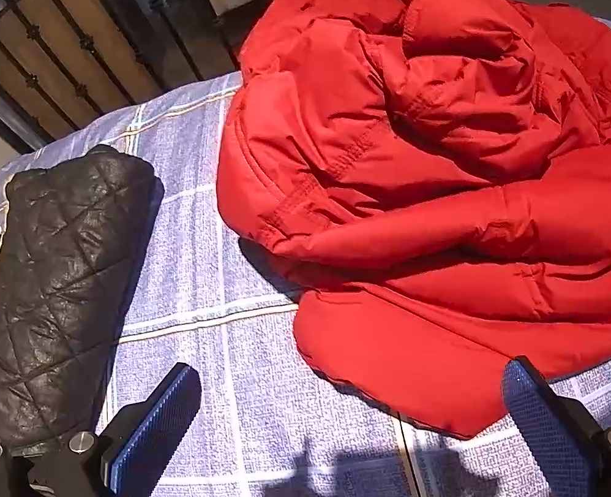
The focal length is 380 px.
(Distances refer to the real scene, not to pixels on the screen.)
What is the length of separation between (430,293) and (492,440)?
13.8cm

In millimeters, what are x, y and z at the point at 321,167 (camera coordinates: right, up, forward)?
(10, 54, 246)

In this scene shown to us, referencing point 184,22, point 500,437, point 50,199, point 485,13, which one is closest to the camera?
point 485,13

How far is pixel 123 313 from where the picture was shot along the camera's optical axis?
0.388m

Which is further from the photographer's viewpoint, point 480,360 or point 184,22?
point 184,22

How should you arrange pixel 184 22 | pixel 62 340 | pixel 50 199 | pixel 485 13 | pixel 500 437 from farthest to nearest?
1. pixel 184 22
2. pixel 50 199
3. pixel 62 340
4. pixel 500 437
5. pixel 485 13

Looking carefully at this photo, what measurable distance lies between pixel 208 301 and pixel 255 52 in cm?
24.2

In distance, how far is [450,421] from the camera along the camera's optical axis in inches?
9.12

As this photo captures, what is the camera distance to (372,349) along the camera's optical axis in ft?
0.840

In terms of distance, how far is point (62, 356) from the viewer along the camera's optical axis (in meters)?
0.303

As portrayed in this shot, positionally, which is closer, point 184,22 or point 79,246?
point 79,246

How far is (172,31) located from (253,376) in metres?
0.873

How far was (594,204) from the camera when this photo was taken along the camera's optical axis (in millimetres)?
184

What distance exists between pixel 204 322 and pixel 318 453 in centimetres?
16.7

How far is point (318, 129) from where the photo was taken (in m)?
0.241

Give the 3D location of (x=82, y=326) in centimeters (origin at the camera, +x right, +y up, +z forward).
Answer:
(-22.6, -7.6, 32.4)

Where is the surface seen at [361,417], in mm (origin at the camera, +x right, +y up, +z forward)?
(43, -140, 286)

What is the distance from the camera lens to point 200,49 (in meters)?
1.397

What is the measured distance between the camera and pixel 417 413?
0.774 feet

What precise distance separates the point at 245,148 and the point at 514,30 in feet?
0.679

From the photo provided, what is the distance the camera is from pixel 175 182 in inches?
17.73

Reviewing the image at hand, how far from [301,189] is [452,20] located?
6.26 inches

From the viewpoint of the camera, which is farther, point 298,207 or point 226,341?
point 226,341
